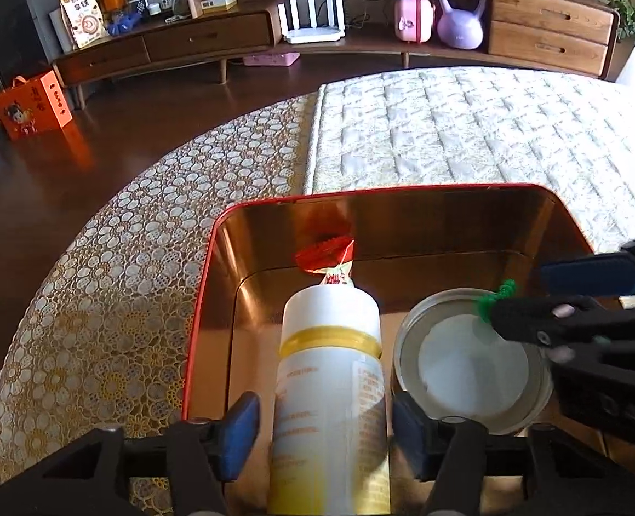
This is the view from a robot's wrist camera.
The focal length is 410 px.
- distance from camera to the spot at pixel (270, 4) (m): 1.42
- estimated depth of the spot at pixel (524, 186) (m): 0.20
- camera distance the spot at pixel (117, 102) minus the spot at pixel (422, 177) (m): 1.44
- estimated depth of the spot at pixel (163, 81) (m): 1.82
- camera depth of the spot at pixel (527, 75) (m): 0.45
- the spot at pixel (178, 74) depth value (m): 1.84
